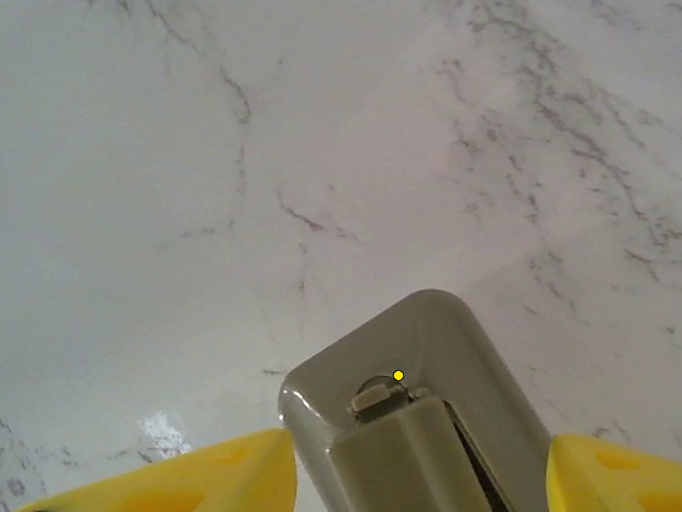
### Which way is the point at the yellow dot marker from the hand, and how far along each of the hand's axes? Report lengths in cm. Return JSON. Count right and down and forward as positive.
{"right_cm": -0.5, "down_cm": -0.1, "forward_cm": 2.1}

